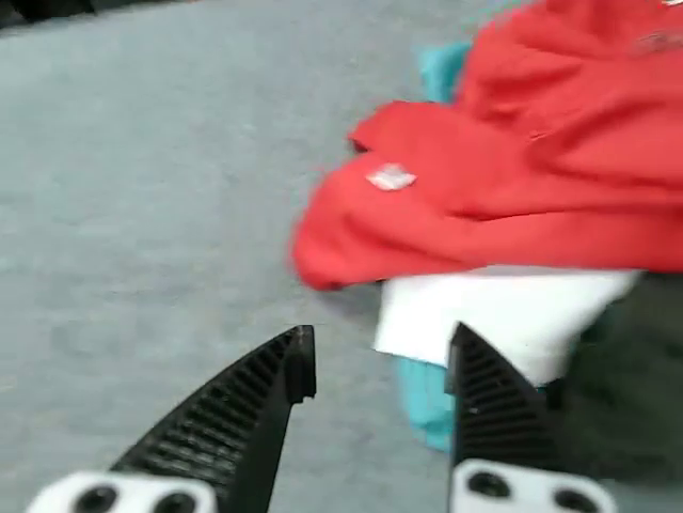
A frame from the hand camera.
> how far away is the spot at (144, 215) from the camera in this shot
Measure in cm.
Approximately 30.4 cm.
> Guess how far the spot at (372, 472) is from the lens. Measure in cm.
I'd say 23.0 cm.
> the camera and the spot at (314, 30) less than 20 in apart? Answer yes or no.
yes
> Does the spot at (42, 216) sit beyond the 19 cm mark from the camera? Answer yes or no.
yes
